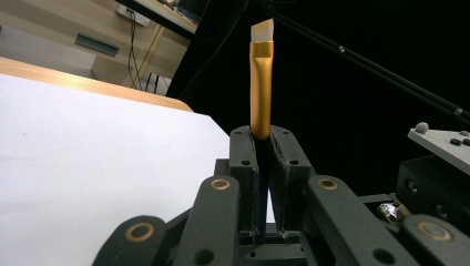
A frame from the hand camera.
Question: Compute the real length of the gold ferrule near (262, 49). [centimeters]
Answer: 3.9 centimeters.

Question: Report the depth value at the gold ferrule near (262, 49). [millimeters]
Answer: 90 millimeters.

